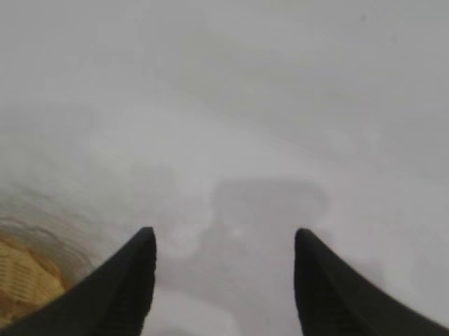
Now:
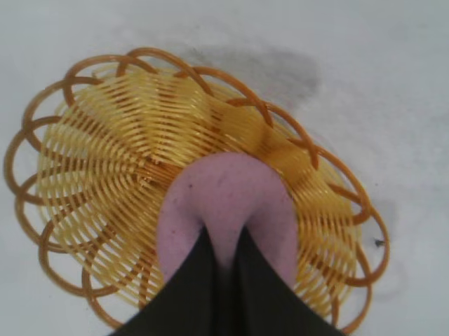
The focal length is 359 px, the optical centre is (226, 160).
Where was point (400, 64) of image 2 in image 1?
[117, 187]
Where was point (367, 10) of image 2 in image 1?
[95, 161]
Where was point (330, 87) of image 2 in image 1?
[79, 210]
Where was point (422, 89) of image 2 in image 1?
[132, 198]
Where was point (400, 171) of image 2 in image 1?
hidden
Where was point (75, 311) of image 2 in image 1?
out of view
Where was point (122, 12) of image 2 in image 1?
out of view
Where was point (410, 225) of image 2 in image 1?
hidden
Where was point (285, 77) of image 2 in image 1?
[52, 211]
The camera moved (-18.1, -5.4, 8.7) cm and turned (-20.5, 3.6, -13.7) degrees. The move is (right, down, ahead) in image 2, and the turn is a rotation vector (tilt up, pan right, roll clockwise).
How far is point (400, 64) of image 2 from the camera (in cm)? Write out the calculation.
Same point in image 1: (117, 187)
Lens distortion: small
With the camera's turn undone = (117, 187) rotated by (20.5, -3.6, 13.7) degrees = (98, 24)
Disparity in x = 98 - 400 = -302 px
Pixels from centre = 98 - 226 = -128 px
Depth = (focal length × move right - pixels from centre × move ahead) / disparity = (359 × (-18.1) - (-128) × 8.7) / (-302) = (-6497.9 - (-1113.6)) / (-302) = -5384.3 / (-302) = 17.8 cm
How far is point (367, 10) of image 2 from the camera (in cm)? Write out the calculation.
Same point in image 1: (95, 161)
Lens distortion: small
With the camera's turn undone = (95, 161) rotated by (20.5, -3.6, 13.7) degrees = (77, -13)
Disparity in x = 77 - 367 = -290 px
Pixels from centre = 77 - 226 = -149 px
Depth = (focal length × move right - pixels from centre × move ahead) / disparity = (359 × (-18.1) - (-149) × 8.7) / (-290) = (-6497.9 - (-1296.3)) / (-290) = -5201.6 / (-290) = 17.9 cm
